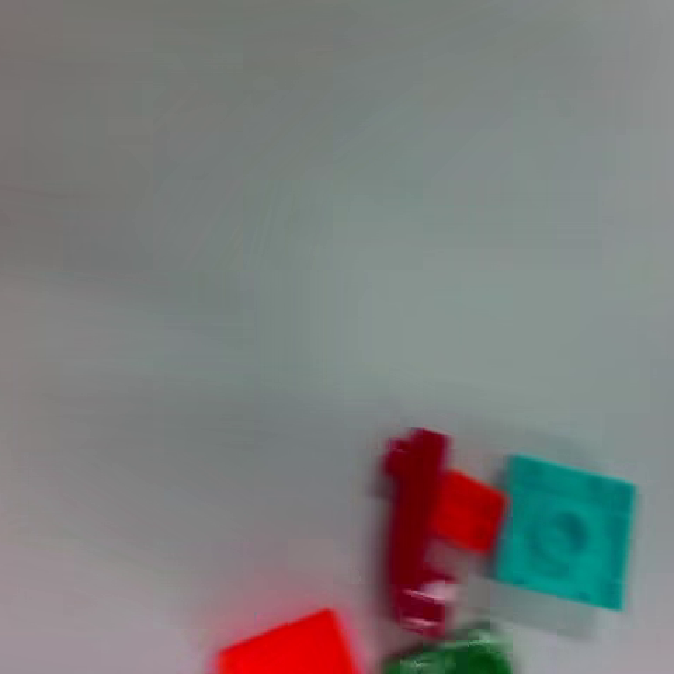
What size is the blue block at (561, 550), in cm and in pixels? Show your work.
True size ≈ 3.0 cm
Endpoints: (553, 594), (578, 471)
Apparent size = √((578 − 553)² + (594 − 471)²) = 126 px
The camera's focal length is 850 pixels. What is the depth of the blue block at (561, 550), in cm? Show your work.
Depth = focal length × true size ÷ apparent size = 850 × 3.0 ÷ 126 = 20.2 cm
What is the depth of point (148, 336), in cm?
22.3
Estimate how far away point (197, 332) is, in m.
0.22
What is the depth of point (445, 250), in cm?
23.3
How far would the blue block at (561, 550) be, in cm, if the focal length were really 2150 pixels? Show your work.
Depth = focal length × true size ÷ apparent size = 2150 × 3.0 ÷ 126 = 51.2 cm
